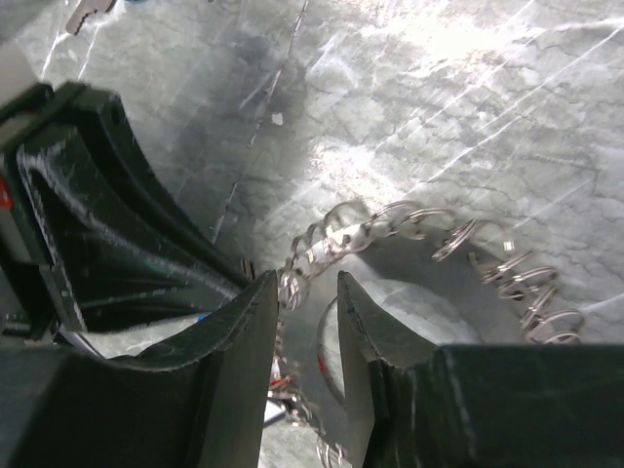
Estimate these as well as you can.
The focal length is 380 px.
How far into the scene is the surface at (565, 48), counting from the camera, in centimeters?
=> Approx. 12.7 centimetres
From this vantage point, how far off is the surface at (250, 304), in centimeters?
=> Approx. 10.7 centimetres
From where this photo was taken, how far away is the surface at (214, 103), in centimeters?
=> Approx. 19.9 centimetres
Measure how far the surface at (104, 292) and the surface at (526, 136) are from each other. In centimeters, please.
=> Approx. 18.2 centimetres
Tell me the distance from the viewpoint to the surface at (104, 292). In centimeters, please.
=> Approx. 16.6 centimetres
quick q: the surface at (526, 136) farther from cam than the surface at (370, 220)?
=> No
Give me the depth of the surface at (574, 147). In centimeters, please.
=> Approx. 13.3 centimetres
